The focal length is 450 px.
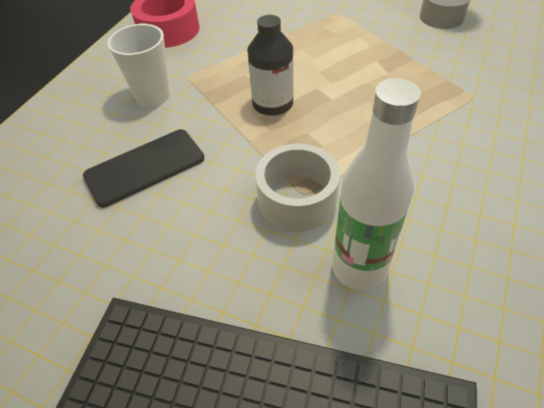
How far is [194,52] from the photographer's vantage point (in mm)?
761

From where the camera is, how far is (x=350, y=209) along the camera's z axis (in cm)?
38.3

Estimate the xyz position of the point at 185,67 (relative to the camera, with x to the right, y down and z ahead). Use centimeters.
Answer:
(-14.1, -22.3, 73.5)

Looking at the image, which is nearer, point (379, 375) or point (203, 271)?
point (379, 375)

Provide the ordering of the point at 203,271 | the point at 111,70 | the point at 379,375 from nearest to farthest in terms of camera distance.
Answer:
the point at 379,375 → the point at 203,271 → the point at 111,70

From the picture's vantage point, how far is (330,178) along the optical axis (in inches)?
19.90

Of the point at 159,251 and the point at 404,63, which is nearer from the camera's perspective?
the point at 159,251

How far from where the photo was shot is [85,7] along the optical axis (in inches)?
89.98

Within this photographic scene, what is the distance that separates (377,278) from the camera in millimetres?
457

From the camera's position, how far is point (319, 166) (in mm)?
541

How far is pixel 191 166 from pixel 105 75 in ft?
0.893

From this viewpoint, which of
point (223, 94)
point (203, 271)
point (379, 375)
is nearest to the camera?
point (379, 375)

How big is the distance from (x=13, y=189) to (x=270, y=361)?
16.15 inches

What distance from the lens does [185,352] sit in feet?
1.375

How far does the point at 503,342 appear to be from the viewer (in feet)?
1.413

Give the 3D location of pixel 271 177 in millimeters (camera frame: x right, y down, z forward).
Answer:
(-1, -33, 550)

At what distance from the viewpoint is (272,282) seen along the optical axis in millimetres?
481

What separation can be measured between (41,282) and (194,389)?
0.223m

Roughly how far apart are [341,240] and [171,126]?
1.102ft

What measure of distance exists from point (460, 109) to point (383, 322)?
14.01 inches

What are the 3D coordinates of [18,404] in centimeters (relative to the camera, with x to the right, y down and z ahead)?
(-23.6, 18.7, 41.1)

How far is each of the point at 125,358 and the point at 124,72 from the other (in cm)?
39.8
